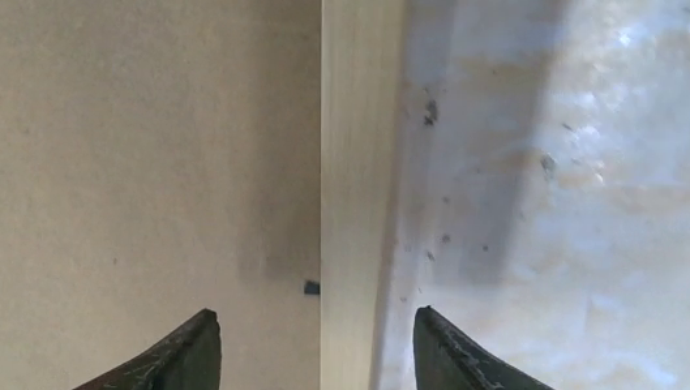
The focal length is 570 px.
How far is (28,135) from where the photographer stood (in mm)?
150

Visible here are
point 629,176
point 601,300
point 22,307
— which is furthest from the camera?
point 22,307

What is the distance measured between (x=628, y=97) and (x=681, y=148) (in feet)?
0.057

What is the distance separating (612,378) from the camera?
16.5cm

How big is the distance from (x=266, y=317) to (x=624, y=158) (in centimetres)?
10.7

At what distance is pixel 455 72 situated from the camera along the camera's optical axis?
0.411 feet

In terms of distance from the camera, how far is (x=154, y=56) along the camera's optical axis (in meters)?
0.131

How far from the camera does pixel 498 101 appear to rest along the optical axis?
127 millimetres

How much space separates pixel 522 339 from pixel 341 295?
0.183 feet

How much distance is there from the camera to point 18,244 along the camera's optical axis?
0.175m

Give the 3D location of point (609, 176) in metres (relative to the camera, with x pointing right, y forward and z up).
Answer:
(0.061, 0.131, 0.004)

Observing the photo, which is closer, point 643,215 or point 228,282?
point 643,215

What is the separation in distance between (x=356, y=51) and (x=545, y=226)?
2.52 inches

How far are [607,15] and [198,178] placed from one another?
0.101m

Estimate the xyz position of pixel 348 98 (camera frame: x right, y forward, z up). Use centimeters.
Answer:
(0.1, 12.7, 2.1)

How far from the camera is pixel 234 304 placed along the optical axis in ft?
0.562

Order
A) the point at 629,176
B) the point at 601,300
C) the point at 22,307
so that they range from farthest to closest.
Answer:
the point at 22,307
the point at 601,300
the point at 629,176

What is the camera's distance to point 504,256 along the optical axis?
14.9cm

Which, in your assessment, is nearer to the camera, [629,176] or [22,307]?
[629,176]

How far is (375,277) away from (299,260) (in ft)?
0.071

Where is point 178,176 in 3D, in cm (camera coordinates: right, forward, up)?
(-4.4, 14.9, 0.5)

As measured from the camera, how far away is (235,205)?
0.494 ft

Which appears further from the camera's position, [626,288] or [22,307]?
[22,307]
